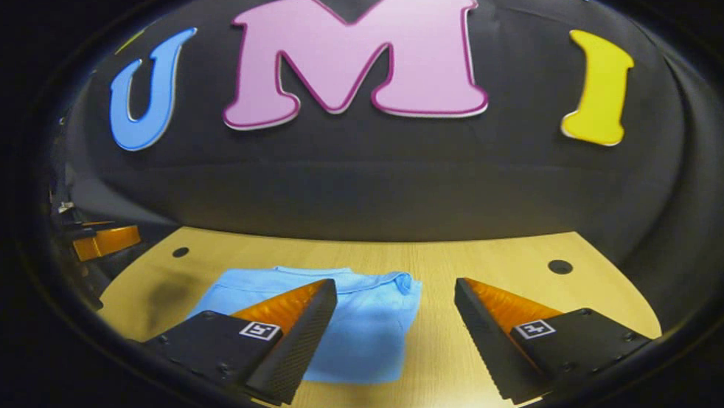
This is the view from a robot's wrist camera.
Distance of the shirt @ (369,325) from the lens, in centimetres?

30.1 centimetres

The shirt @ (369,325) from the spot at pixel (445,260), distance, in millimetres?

227 millimetres

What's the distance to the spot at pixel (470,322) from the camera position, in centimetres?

10.9 centimetres

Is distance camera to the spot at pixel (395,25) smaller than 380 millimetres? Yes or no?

yes

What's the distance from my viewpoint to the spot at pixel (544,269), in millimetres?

354 millimetres

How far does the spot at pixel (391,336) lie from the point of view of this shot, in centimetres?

28.0 centimetres

